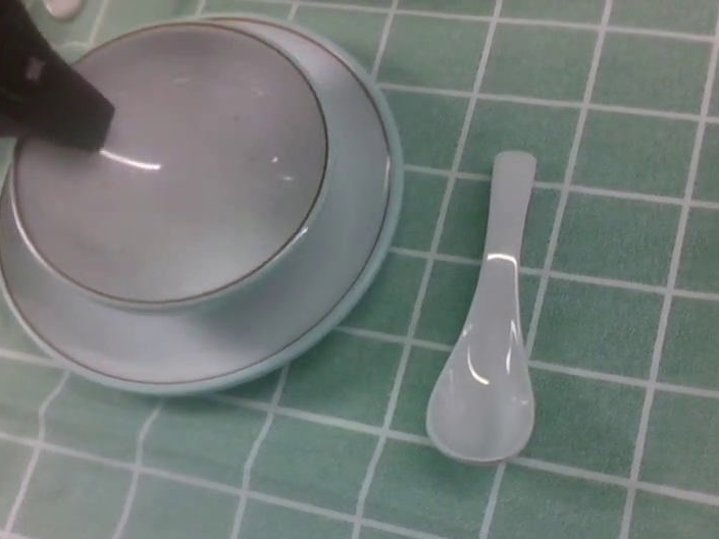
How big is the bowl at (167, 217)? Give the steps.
True size ≈ 12.6 cm
Opposite edges: (38, 258), (310, 74)
Size in the image = √((310 − 38)² + (258 − 74)²) = 328 px
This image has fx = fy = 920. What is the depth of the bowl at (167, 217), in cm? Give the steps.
Depth = focal length × true size / size in the image = 920 × 12.6 / 328 = 35.3 cm
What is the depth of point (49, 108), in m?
0.34
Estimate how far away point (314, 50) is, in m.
0.40
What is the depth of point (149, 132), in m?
0.36
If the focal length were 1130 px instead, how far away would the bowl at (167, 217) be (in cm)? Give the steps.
Depth = focal length × true size / size in the image = 1130 × 12.6 / 328 = 43.4 cm
